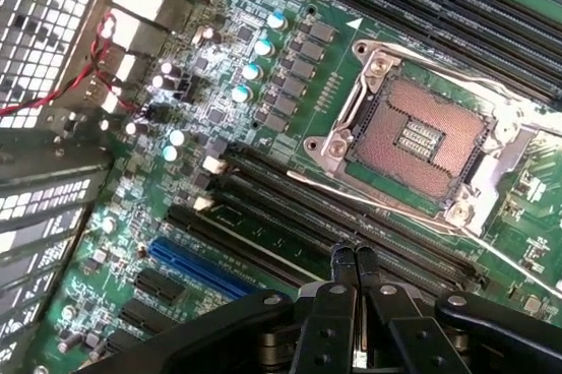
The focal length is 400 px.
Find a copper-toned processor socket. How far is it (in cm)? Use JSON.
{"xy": [422, 137], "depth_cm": 20.3}
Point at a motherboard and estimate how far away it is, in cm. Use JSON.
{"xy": [253, 100], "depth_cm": 21.2}
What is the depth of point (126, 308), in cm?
21.6
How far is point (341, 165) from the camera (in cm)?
20.7
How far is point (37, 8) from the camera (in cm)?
15.5
